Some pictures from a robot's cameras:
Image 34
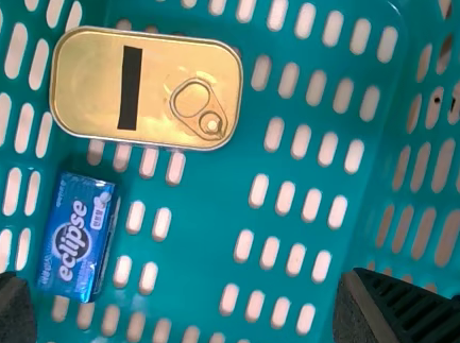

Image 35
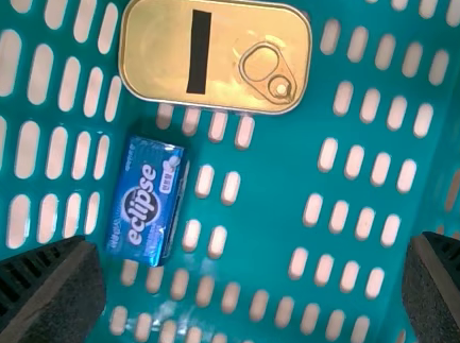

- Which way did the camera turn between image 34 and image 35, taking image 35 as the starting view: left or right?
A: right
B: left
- A
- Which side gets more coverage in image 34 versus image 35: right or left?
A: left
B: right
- B
